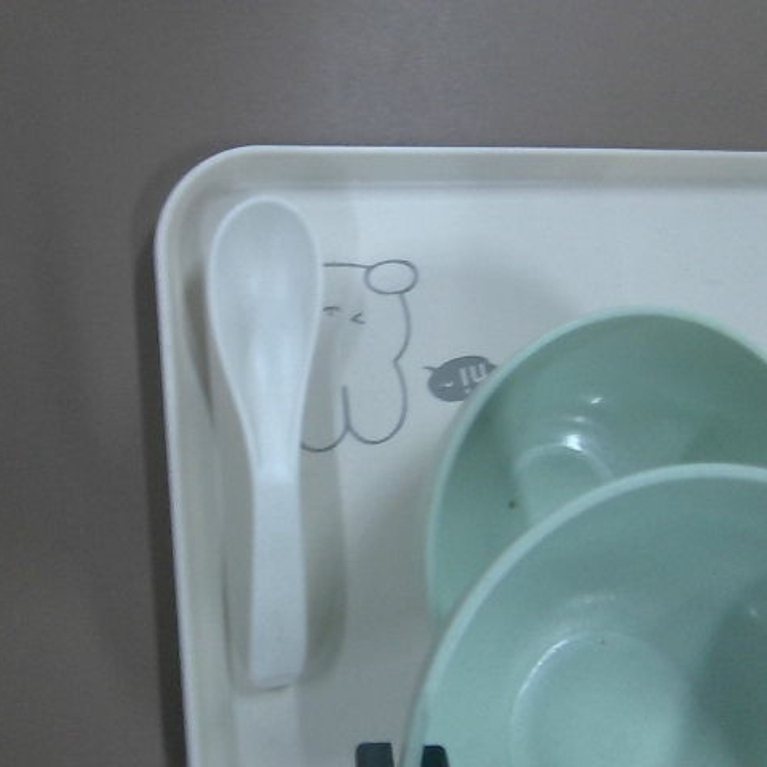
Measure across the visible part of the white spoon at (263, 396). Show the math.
Actual size: about 14.6 cm
Edge pixels: (263, 198), (263, 686)
Apparent size = 686 - 198 = 488 px
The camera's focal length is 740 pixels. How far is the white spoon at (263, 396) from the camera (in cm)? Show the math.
Depth = focal length * actual size / apparent size = 740 * 14.6 / 488 = 22.1 cm
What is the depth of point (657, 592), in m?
0.21
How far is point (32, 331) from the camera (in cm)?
22.6
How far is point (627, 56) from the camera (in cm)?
30.1
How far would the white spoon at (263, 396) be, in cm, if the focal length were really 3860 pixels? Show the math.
Depth = focal length * actual size / apparent size = 3860 * 14.6 / 488 = 115.5 cm
